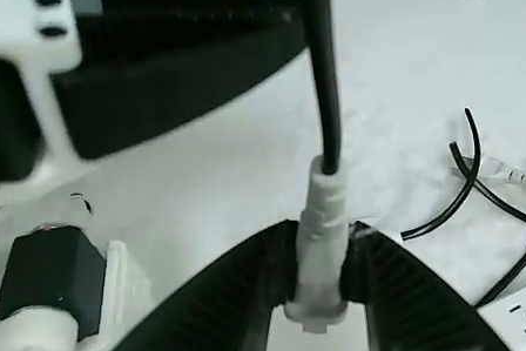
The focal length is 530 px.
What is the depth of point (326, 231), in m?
0.116
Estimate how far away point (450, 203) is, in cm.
34.0
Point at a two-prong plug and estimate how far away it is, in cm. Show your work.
Pixel: (321, 209)
Opposite edges: (296, 240), (346, 249)
Apparent size = sqrt((346 - 296)^2 + (249 - 240)^2) = 51 px
Actual size ≈ 1.1 cm
Depth = focal length * actual size / apparent size = 530 * 1.1 / 51 = 11.4 cm
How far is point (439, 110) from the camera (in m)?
0.398
